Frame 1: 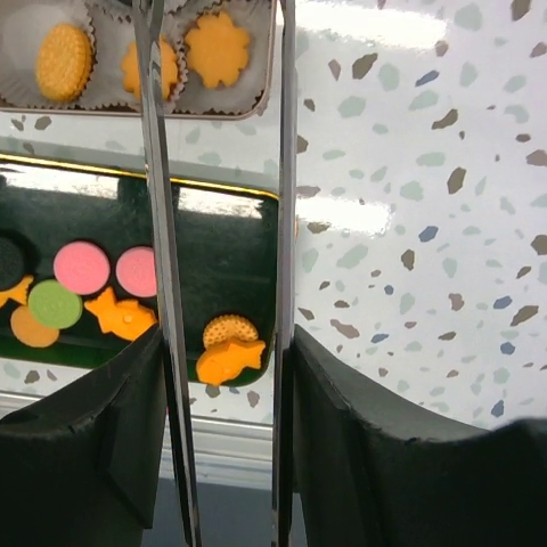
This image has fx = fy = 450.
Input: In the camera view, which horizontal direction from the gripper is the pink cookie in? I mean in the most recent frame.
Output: left
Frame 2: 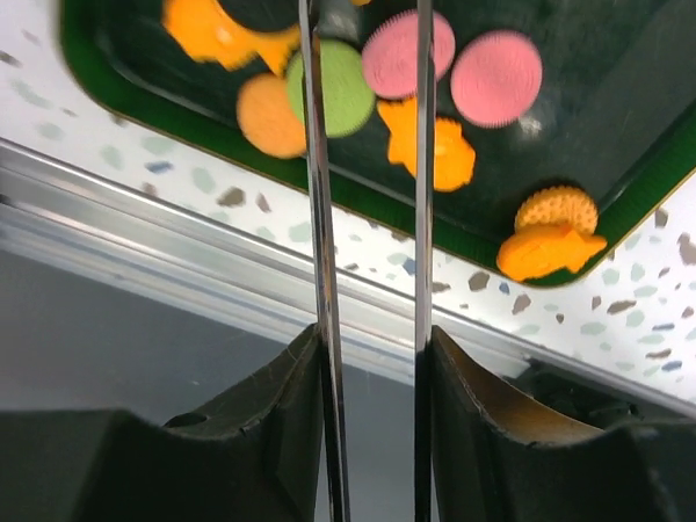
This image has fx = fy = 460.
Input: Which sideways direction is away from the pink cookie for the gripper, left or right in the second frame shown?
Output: left
